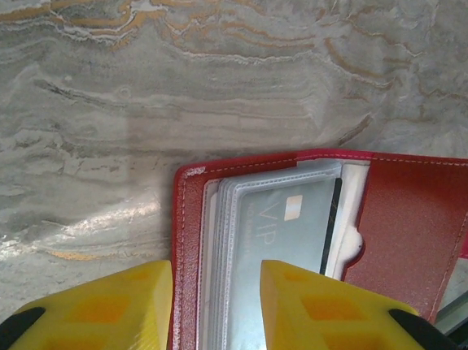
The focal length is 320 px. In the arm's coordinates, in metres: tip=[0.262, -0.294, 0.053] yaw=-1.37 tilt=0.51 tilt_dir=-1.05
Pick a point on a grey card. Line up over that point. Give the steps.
Grey card: at (277, 222)
Going straight down, the gripper lands at: (176, 230)
Gap right in the picture ≈ 0.043 m
Gap up in the picture ≈ -0.006 m (measured parallel to the ground, though from here the point appears above the landing spot)
Picture right, in the arm's axes = (cos(yaw), sin(yaw)) = (cos(-1.37), sin(-1.37)) = (0.199, -0.980)
Picture up, in the arm's axes = (-sin(yaw), cos(yaw)) = (0.980, 0.199)
Move = gap right × picture right + gap up × picture up = 0.043 × (0.199, -0.980) + (-0.006) × (0.980, 0.199) = (0.003, -0.043) m
Goal = tip + move = (0.262, -0.294) + (0.003, -0.043) = (0.265, -0.337) m
Length of the move = √(0.003² + (-0.043)²) = 0.043 m
Lined up already (within 0.02 m)? 0.043 ≥ 0.02, so no
